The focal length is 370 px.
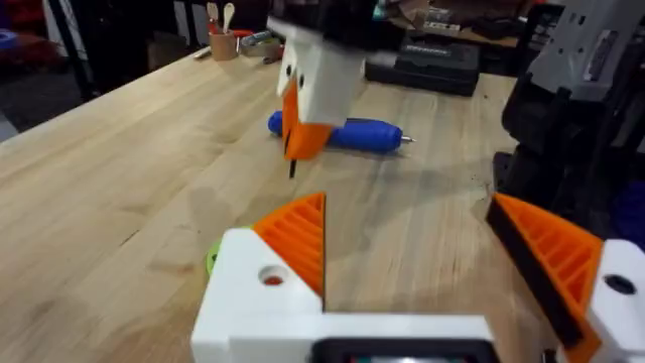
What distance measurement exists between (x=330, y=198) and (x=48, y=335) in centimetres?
30.8

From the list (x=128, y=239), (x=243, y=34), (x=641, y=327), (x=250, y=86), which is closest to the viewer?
(x=641, y=327)

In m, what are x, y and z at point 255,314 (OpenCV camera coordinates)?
(-0.017, 0.034, 0.097)

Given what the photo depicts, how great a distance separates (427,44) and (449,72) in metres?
0.164

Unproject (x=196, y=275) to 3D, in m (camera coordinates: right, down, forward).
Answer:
(-0.122, 0.089, 0.363)

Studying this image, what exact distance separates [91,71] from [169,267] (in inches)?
88.36

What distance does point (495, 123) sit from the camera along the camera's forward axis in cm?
66.1

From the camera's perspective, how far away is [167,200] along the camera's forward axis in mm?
456

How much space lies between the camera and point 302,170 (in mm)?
516

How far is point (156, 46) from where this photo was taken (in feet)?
7.264

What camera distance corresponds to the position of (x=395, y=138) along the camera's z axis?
0.548m

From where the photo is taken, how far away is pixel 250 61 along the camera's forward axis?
88.7cm

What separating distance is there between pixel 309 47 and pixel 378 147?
325mm

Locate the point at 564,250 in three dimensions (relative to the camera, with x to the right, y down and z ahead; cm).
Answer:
(8.5, 2.3, 12.6)

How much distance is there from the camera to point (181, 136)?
1.918 feet

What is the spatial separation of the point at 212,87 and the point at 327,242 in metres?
0.495

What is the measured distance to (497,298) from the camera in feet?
1.151

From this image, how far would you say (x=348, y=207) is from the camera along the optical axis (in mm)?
455

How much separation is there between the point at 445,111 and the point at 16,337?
679mm

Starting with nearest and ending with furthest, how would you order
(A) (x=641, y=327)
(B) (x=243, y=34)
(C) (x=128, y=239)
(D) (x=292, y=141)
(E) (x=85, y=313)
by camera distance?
(A) (x=641, y=327)
(D) (x=292, y=141)
(E) (x=85, y=313)
(C) (x=128, y=239)
(B) (x=243, y=34)

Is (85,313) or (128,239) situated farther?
(128,239)

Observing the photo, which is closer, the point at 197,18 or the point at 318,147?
the point at 318,147

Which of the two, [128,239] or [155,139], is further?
[155,139]
